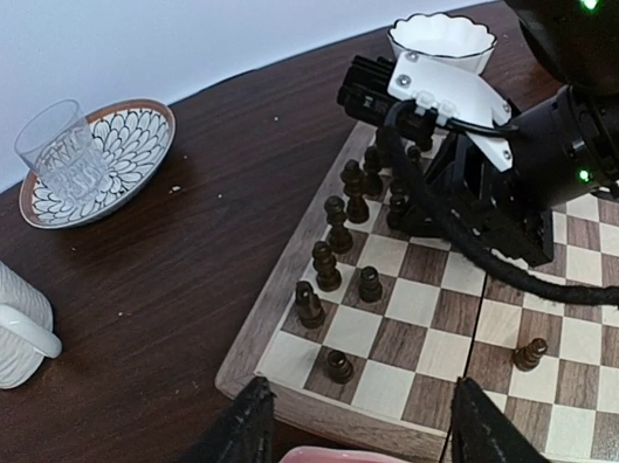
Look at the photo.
**How far must the fingertips go to be at the dark brown pawn seen at (323, 258)?**
5.7 inches

